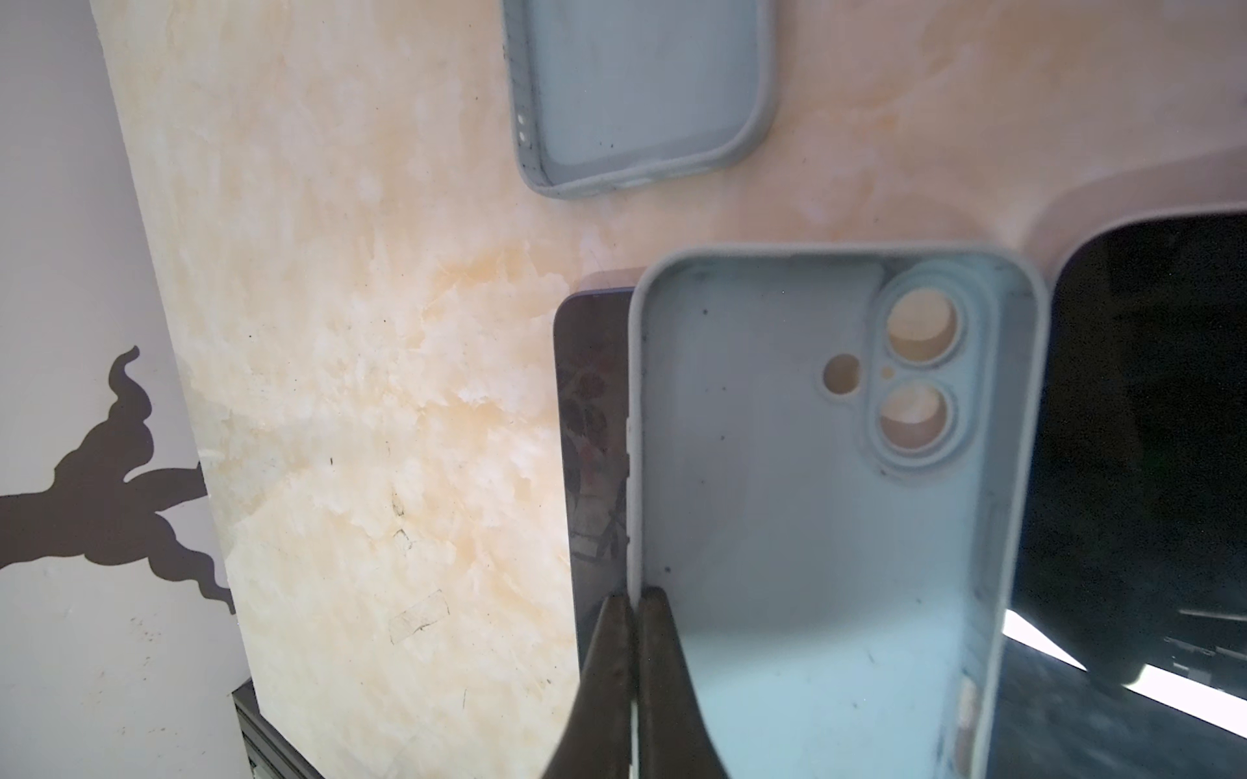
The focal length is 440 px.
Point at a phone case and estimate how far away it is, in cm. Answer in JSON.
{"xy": [825, 531], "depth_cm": 9.5}
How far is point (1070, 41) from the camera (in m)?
0.074
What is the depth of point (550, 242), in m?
0.139
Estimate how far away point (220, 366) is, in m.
0.304
